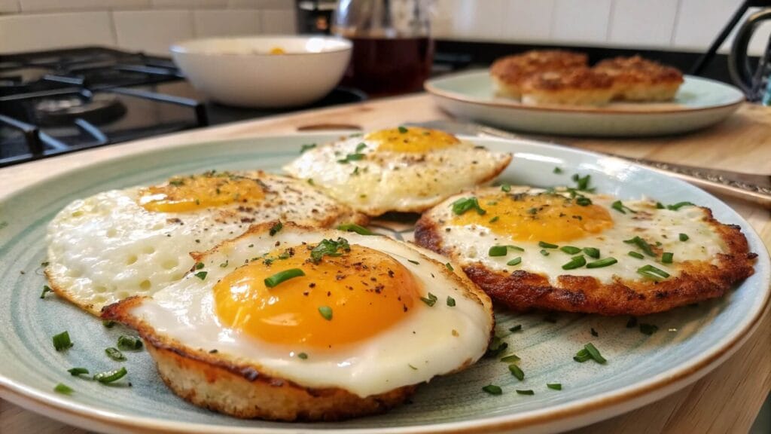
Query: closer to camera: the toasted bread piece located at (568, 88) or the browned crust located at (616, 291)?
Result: browned crust
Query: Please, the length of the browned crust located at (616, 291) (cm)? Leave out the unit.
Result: 11.7
